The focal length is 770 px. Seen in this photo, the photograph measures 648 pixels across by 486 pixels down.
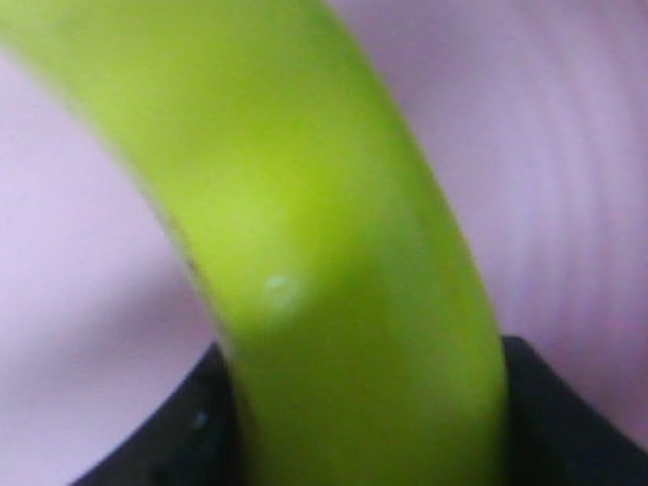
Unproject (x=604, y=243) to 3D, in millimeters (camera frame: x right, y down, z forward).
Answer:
(54, 0, 146)

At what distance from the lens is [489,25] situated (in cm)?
15.1

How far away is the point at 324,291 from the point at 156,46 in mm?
34

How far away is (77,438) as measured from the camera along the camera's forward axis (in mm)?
159

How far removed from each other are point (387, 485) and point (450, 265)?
2.8cm

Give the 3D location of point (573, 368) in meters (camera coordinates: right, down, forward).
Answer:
(0.048, 0.024, 0.148)

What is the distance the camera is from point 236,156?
9.0 cm

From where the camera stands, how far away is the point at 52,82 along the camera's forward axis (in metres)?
0.096

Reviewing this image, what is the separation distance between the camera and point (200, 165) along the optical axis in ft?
0.299

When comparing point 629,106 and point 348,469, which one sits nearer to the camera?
point 348,469

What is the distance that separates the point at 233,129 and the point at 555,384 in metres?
0.052

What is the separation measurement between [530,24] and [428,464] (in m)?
0.099

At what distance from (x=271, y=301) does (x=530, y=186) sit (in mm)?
79

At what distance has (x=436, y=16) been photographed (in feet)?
0.505

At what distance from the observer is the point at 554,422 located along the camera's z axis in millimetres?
89

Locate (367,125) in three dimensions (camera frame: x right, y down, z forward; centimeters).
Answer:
(0.5, -1.5, 9.5)

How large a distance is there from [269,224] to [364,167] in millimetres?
13

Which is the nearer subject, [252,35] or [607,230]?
[252,35]

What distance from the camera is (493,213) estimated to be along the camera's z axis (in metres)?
0.153

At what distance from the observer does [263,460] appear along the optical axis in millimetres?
80

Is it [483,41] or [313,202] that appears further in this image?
[483,41]
